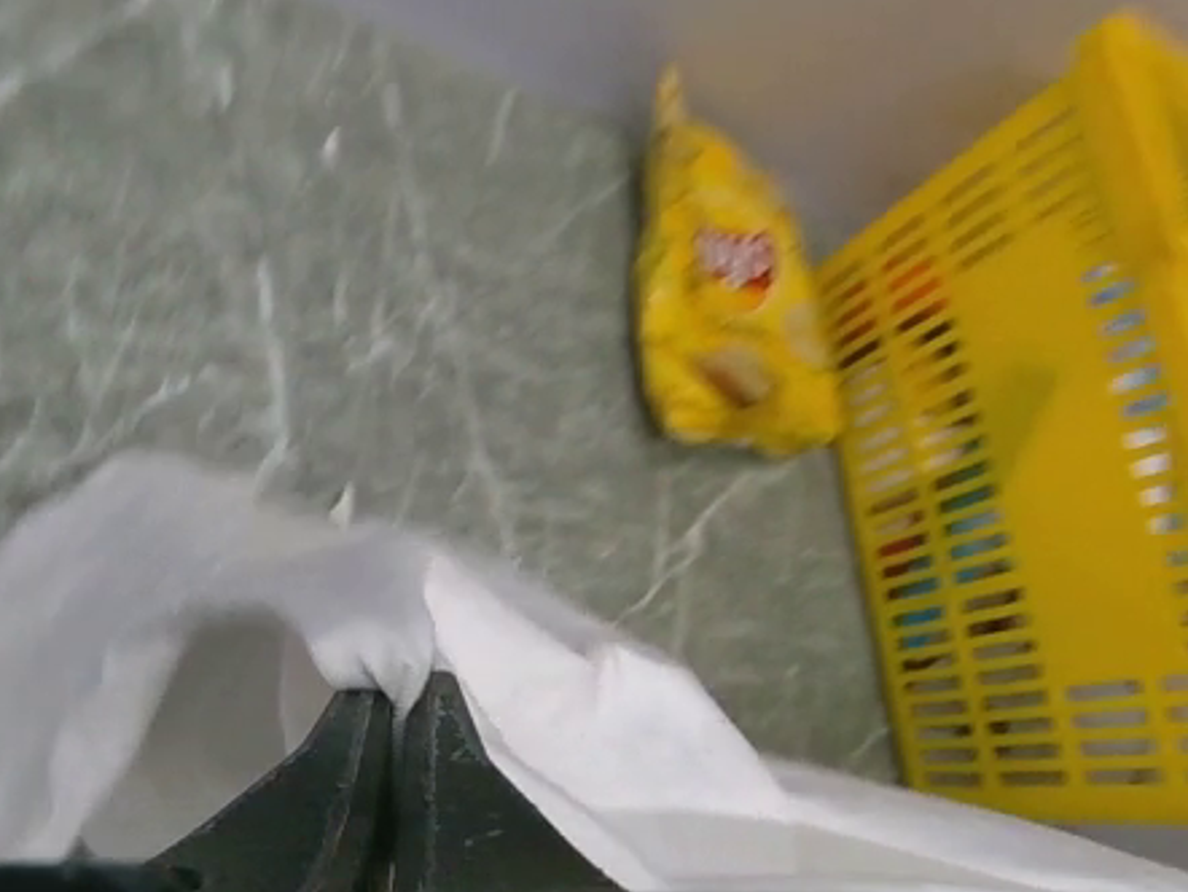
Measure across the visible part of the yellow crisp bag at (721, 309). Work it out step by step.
True size ~ 22.8 cm
Edges: (666, 74), (755, 448)
Apparent size = sqrt((755 - 666)**2 + (448 - 74)**2) = 384 px
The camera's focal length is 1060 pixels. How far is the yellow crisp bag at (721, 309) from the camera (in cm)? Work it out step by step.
Depth = focal length * true size / apparent size = 1060 * 22.8 / 384 = 62.9 cm
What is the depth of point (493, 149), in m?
0.61
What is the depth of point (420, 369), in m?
0.53
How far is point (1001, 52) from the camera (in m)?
0.64
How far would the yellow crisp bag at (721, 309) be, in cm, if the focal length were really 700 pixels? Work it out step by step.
Depth = focal length * true size / apparent size = 700 * 22.8 / 384 = 41.6 cm
